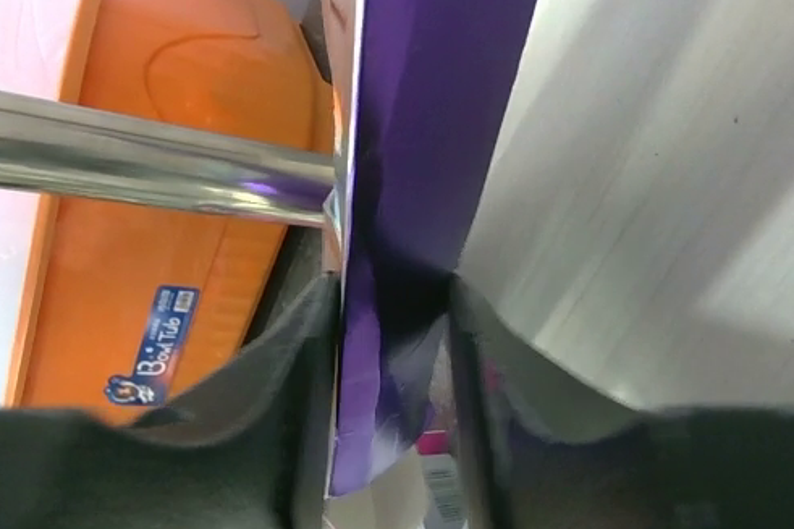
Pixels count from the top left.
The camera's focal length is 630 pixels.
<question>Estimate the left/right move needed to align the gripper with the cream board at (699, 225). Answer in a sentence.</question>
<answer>I'd say 0.063m to the right.</answer>
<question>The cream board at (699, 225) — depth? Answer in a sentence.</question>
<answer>I'd say 0.130m.</answer>
